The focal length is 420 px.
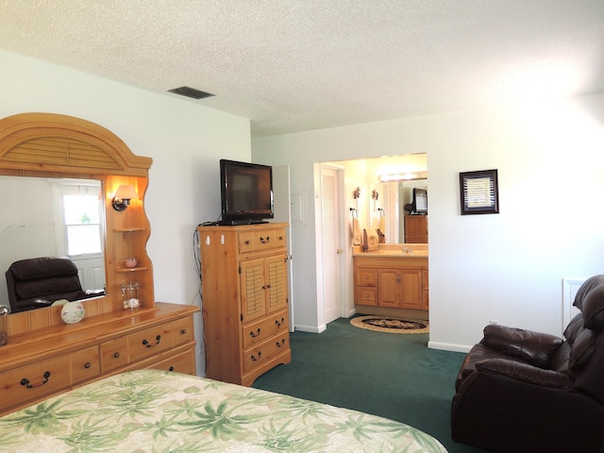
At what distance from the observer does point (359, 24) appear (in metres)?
2.21

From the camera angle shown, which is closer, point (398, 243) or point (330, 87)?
point (330, 87)

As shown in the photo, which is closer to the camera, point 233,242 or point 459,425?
point 459,425

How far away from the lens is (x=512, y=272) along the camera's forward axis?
408 cm

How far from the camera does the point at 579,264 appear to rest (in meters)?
3.81

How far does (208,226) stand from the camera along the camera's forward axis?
362 centimetres

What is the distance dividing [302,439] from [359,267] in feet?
15.8

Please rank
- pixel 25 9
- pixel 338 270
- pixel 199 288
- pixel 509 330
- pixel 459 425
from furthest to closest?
pixel 338 270 > pixel 199 288 > pixel 509 330 > pixel 459 425 > pixel 25 9

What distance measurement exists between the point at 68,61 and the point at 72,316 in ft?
5.30

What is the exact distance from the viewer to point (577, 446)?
7.32 ft

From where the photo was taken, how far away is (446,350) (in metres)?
4.39

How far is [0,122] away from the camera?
2.23 meters

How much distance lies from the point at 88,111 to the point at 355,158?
2.82 metres

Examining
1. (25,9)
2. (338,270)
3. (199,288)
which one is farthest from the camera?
(338,270)

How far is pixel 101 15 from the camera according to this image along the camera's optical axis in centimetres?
206

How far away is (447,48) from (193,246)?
254 cm

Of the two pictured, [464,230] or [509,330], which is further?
[464,230]

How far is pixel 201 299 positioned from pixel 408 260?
3031 millimetres

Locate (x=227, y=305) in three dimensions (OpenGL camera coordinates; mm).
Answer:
(-623, -663, -3547)

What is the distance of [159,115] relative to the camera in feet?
11.3

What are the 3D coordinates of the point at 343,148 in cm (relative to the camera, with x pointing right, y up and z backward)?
(48, 90, -489)

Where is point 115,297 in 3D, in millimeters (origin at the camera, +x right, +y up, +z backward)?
(-1349, -516, -3051)

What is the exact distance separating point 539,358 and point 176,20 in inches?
120
